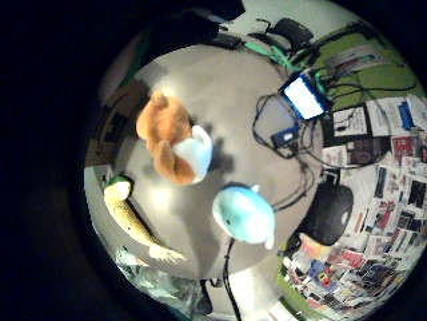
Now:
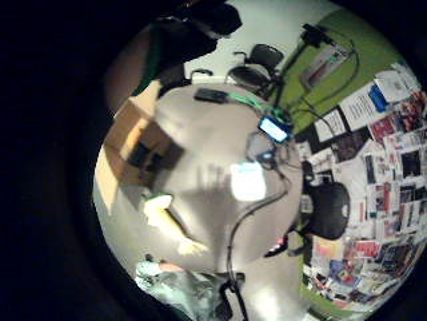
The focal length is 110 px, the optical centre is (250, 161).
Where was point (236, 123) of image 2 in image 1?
[249, 78]
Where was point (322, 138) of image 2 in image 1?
[337, 132]
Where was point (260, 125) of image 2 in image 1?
[286, 87]
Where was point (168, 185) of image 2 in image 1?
[131, 164]
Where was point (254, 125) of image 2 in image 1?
[273, 86]
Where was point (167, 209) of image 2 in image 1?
[128, 201]
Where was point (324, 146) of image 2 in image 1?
[339, 142]
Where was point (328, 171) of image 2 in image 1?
[336, 171]
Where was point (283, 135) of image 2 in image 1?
[317, 111]
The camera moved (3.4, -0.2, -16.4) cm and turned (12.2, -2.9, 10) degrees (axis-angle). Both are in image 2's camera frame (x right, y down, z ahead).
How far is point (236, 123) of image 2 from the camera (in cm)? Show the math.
Same point in image 1: (249, 78)
Lens distortion: too large to triangulate
Depth by eye ≈ 44.1 cm
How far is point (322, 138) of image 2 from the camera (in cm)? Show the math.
Same point in image 1: (337, 132)
Lens distortion: too large to triangulate
Depth by eye ≈ 78.3 cm
